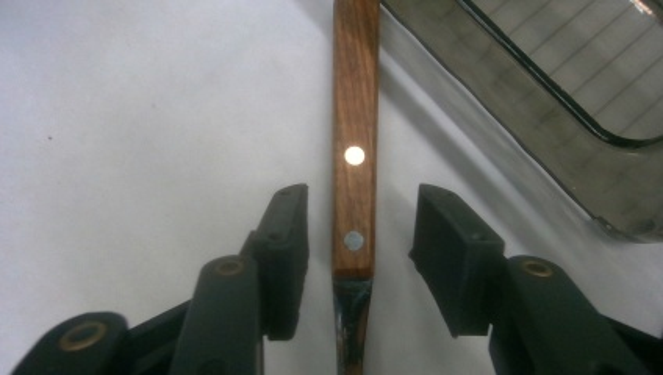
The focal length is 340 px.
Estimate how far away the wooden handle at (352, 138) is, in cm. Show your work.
Physical size ≈ 1.4 cm
Edge pixels: (333, 138), (375, 139)
Size in the image = √((375 − 333)² + (139 − 138)²) = 42 px
Distance = focal length × physical size ÷ size in the image = 340 × 1.4 ÷ 42 = 11.3 cm
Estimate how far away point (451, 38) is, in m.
0.108
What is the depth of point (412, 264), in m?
0.114
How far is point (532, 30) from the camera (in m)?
0.123
